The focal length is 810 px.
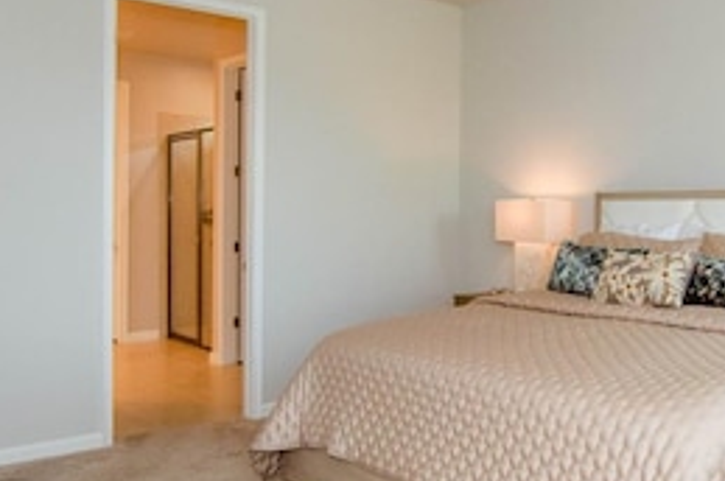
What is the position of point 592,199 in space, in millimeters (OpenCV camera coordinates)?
(1361, -239, 4600)

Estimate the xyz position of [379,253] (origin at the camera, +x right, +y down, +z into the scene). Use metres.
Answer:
(0.14, 0.08, 5.20)

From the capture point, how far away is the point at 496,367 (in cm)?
248

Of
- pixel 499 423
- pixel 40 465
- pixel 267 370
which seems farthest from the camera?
pixel 267 370

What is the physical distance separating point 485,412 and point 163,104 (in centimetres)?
565

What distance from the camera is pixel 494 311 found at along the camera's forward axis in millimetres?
3478

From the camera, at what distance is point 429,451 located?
2.55m

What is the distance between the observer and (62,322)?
420 centimetres

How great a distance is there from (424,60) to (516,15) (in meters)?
0.68

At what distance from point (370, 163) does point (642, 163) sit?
1694mm

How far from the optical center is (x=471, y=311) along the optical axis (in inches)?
139

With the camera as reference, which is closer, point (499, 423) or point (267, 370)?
point (499, 423)

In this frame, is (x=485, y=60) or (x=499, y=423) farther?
(x=485, y=60)

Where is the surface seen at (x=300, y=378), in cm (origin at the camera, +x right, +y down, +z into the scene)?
(-21, 53, 323)

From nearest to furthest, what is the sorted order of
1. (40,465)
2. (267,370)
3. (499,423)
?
(499,423) → (40,465) → (267,370)

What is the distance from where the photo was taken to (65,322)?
166 inches

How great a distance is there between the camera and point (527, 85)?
4.99 metres

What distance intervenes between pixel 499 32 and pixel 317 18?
3.94 ft

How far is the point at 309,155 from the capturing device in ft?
16.0

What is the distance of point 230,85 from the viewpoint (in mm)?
6061

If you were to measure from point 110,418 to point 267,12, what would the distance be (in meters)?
2.31

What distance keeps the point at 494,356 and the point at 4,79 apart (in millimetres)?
2708
